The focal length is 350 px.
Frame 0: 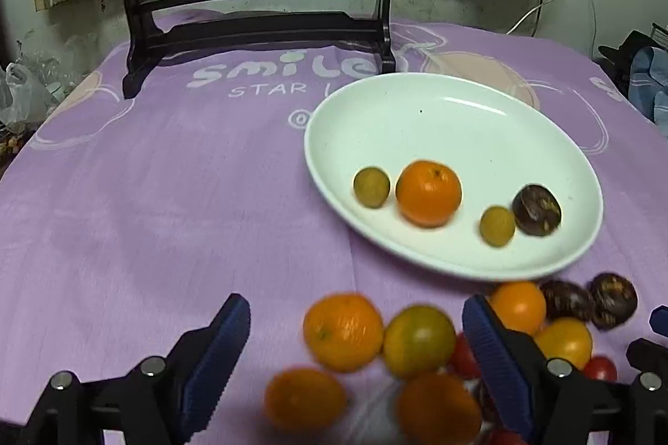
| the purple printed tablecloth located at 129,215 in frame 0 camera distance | 9.2 in. |
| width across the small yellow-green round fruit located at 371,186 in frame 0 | 1.0 in. |
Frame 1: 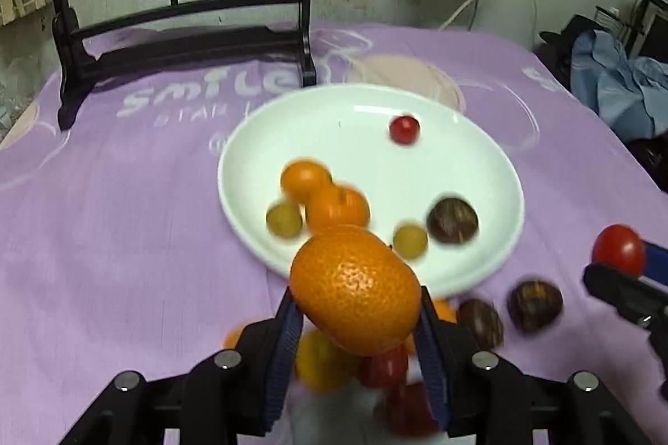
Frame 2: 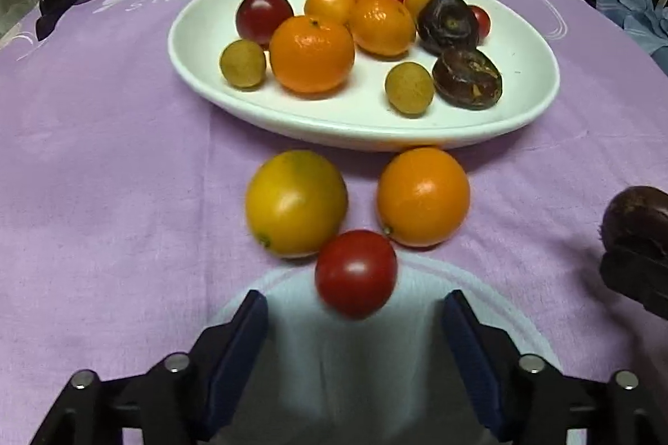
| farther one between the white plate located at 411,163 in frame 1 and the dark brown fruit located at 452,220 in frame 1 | The white plate. |
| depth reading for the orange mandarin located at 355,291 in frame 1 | 3.6 in. |
